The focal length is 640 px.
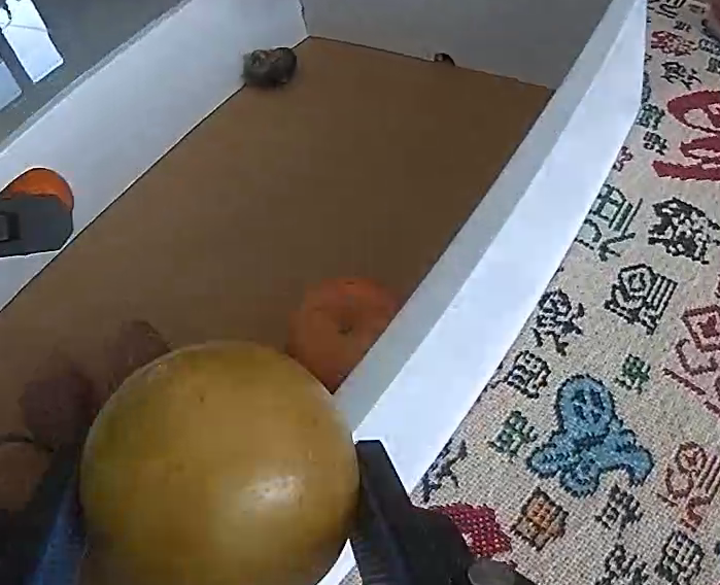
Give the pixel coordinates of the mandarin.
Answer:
(42, 186)

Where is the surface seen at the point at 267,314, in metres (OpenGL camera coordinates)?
(-0.051, -0.012, -0.347)

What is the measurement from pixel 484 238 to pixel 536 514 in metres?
0.123

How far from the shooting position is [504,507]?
0.868ft

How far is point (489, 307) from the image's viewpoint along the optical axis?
253 mm

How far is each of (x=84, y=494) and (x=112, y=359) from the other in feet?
0.862

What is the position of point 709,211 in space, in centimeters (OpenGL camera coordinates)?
(21.6, 4.7, -34.3)

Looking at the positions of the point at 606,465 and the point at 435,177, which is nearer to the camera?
the point at 606,465

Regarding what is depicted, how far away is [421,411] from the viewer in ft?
0.774

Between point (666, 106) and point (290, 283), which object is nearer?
point (290, 283)

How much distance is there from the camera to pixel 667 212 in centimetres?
34.8

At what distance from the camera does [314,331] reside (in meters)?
0.268

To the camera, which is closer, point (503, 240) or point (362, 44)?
point (503, 240)

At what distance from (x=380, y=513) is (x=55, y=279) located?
0.369 meters

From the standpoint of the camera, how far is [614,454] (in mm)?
269

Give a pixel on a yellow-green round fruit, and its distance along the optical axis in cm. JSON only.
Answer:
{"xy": [219, 480], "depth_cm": 9.3}

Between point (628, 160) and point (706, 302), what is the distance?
11.3cm

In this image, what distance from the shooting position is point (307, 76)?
49.1 centimetres

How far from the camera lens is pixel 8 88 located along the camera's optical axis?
1.902 meters
